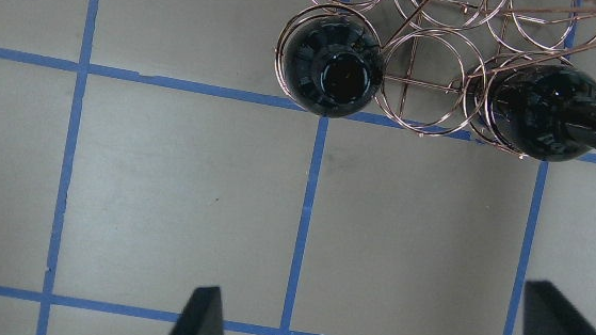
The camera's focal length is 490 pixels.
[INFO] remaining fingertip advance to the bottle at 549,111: 17.8 centimetres
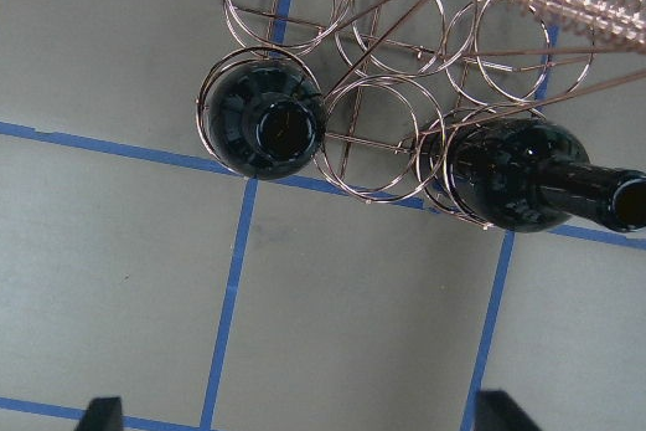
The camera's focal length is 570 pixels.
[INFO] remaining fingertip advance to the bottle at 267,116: 8.9 centimetres
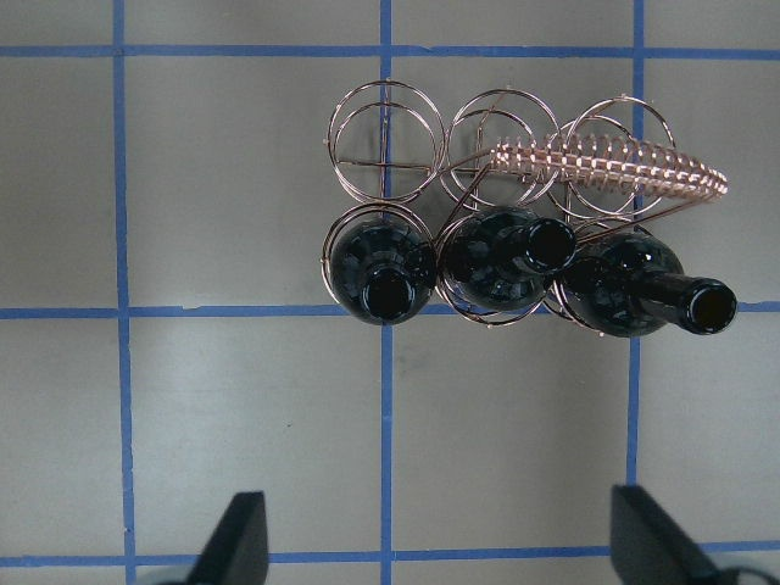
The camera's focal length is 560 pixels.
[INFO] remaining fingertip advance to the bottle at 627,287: 19.2 centimetres
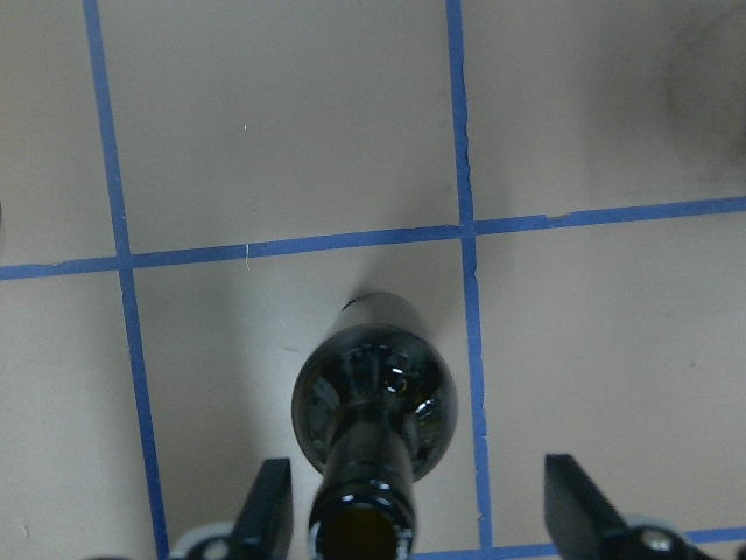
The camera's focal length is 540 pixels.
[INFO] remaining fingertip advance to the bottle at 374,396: 4.4 centimetres
